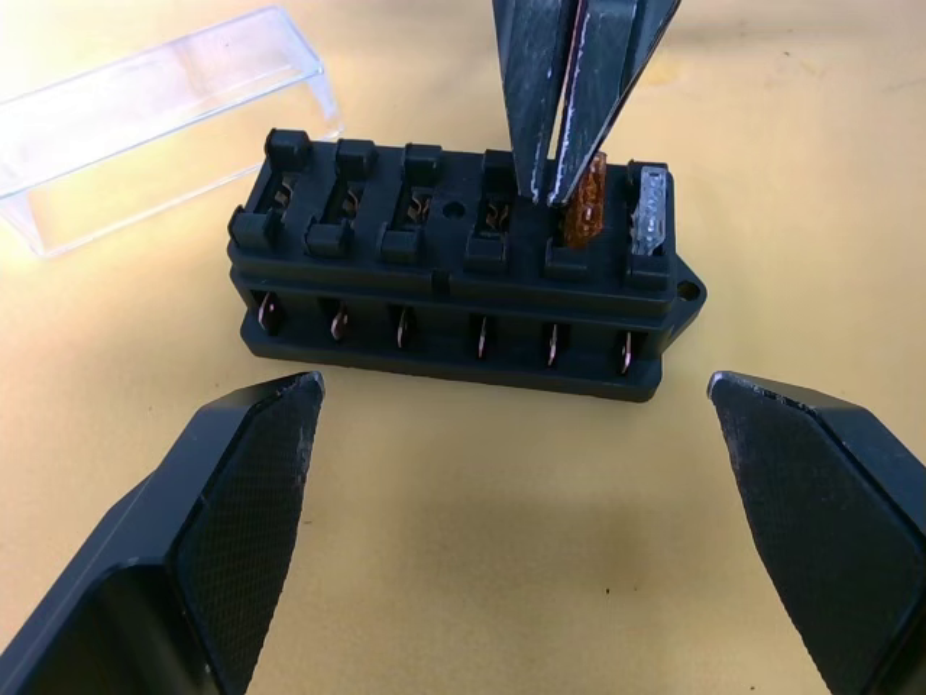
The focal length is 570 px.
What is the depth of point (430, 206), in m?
0.122
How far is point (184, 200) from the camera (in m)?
0.163
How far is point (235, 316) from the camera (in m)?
0.143
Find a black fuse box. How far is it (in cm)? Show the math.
Position in the image: (391, 259)
Edge pixels: (231, 233), (705, 290)
Span in the image = √((705 − 231)² + (290 − 233)²) = 477 px
Physical span ≈ 10.3 cm
Depth = focal length × physical span / span in the image = 570 × 10.3 / 477 = 12.3 cm
